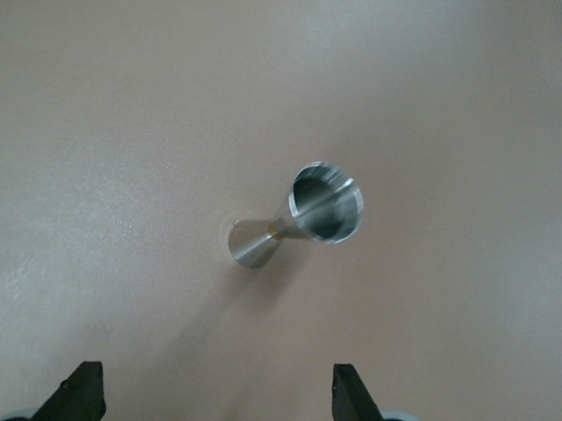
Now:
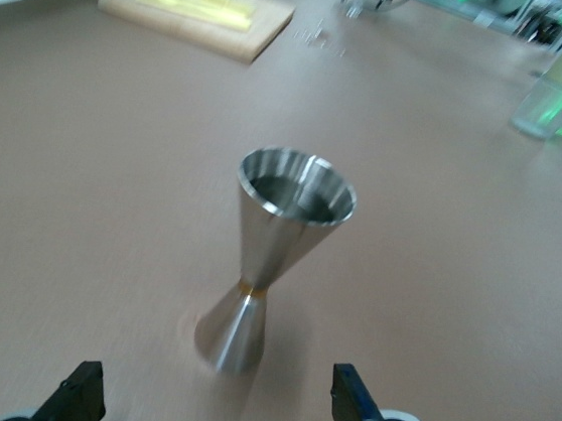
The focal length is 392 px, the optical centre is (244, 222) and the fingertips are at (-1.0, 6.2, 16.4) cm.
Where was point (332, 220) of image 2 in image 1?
[335, 235]
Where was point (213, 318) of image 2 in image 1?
[244, 231]
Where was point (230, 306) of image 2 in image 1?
[258, 231]
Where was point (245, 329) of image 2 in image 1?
[262, 248]
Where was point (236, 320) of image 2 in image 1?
[258, 241]
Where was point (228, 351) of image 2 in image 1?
[246, 253]
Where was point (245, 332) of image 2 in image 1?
[261, 250]
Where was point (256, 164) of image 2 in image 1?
[306, 171]
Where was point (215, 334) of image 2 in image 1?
[241, 241]
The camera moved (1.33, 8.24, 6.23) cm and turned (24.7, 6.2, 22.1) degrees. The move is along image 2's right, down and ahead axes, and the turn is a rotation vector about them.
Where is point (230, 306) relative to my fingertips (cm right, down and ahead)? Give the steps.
Match in image 1: (258, 231)
Lens distortion: small
Without the rotation = (258, 231) rotated by (-24.7, -6.2, -22.1) degrees = (253, 411)
Disparity in y = 411 − 306 = 105 px
Pixels from centre = 411 − 222 = 189 px
Depth = (focal length × move down − pixels from centre × move ahead) ÷ disparity = (392 × 8.24 − 189 × 6.23) ÷ 105 = (3230.08 − 1177.47) ÷ 105 = 2052.61 ÷ 105 = 19.5 cm
Right of the camera = (x − centre x) × depth ÷ focal length = (230 − 244) × 19.5 ÷ 392 = -0.7 cm
Down from the camera = (y − centre y) × depth ÷ focal length = (306 − 222) × 19.5 ÷ 392 = 4.2 cm
From the fingertips = (right, down, depth) − fingertips = (-0.7, 4.2, 19.5) − (-1.0, 6.2, 16.4) = (0.3, -2.0, 3.1) cm
Between the fingers? no
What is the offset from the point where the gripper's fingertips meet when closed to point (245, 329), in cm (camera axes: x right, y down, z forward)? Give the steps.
Match in image 1: (262, 248)
Lens distortion: small
Without the rotation = (262, 248) rotated by (-24.7, -6.2, -22.1) degrees = (265, 428)
Disparity in y = 428 − 329 = 99 px
Pixels from centre = 428 − 222 = 206 px
Depth = (focal length × move down − pixels from centre × move ahead) ÷ disparity = (392 × 8.24 − 206 × 6.23) ÷ 99 = (3230.08 − 1283.38) ÷ 99 = 1946.7 ÷ 99 = 19.7 cm
Right of the camera = (x − centre x) × depth ÷ focal length = (245 − 244) × 19.7 ÷ 392 = 0.1 cm
Down from the camera = (y − centre y) × depth ÷ focal length = (329 − 222) × 19.7 ÷ 392 = 5.4 cm
From the fingertips = (right, down, depth) − fingertips = (0.1, 5.4, 19.7) − (-1.0, 6.2, 16.4) = (1.1, -0.8, 3.3) cm
Between the fingers? no
